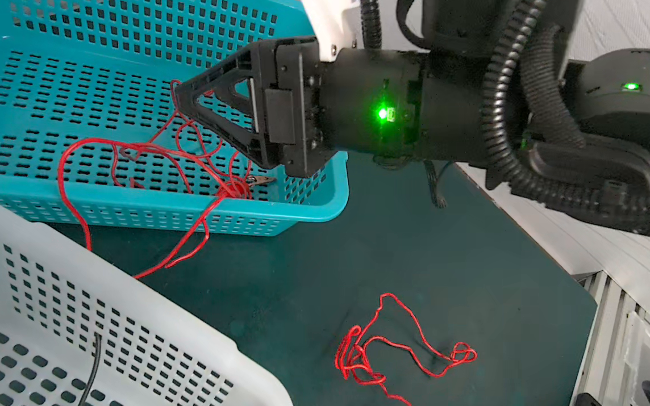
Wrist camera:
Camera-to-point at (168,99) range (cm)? 45.4
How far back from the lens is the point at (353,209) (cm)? 46.5
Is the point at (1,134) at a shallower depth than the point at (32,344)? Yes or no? no
